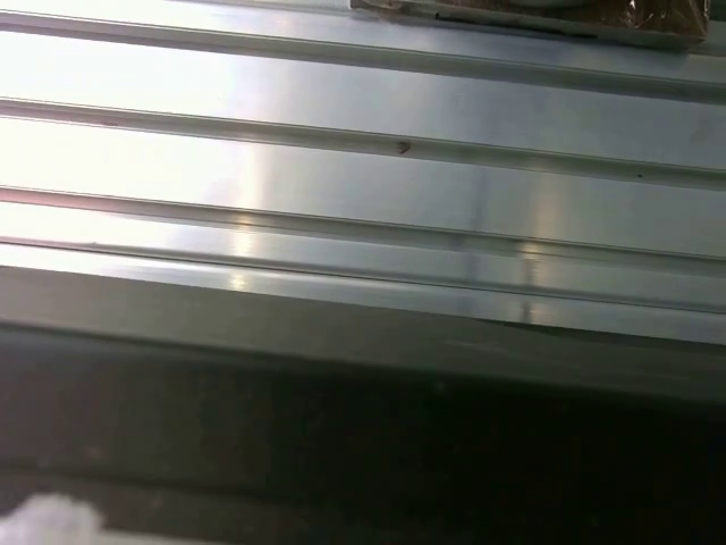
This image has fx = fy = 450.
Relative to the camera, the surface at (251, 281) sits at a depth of 205 mm.
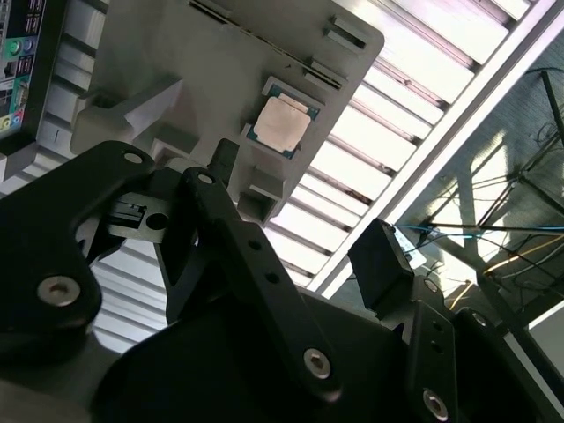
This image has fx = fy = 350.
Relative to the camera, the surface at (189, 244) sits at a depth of 107 mm.
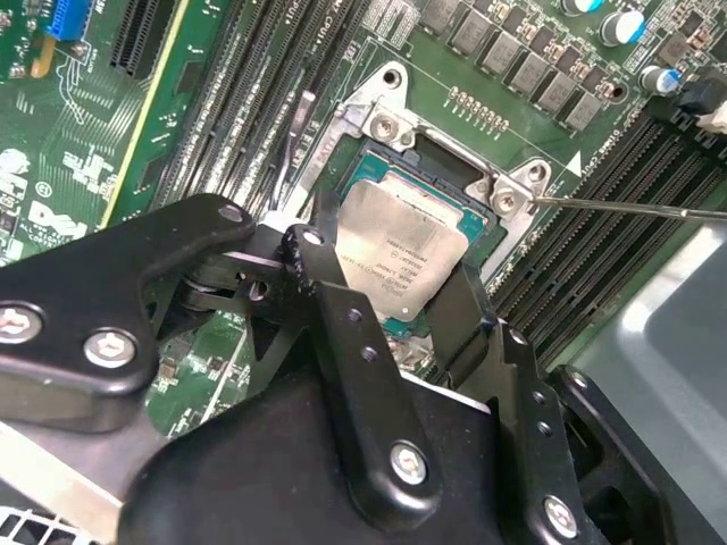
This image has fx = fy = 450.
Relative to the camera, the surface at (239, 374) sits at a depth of 186 mm.
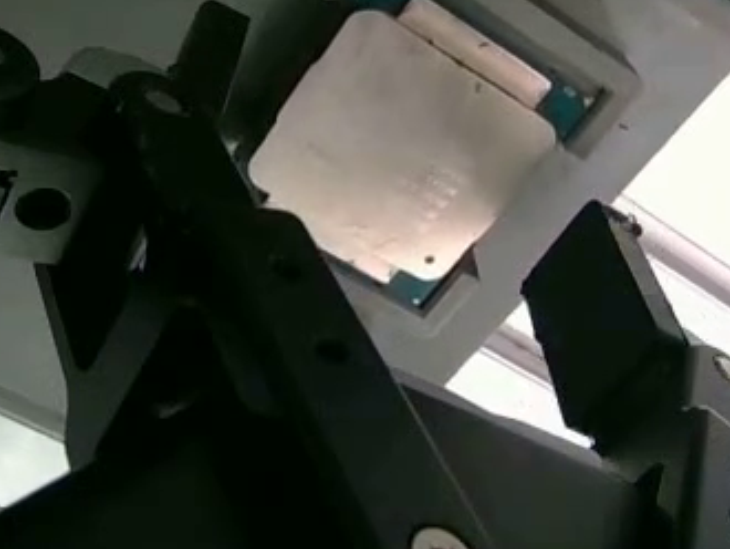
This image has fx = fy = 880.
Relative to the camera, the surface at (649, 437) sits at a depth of 114 mm.
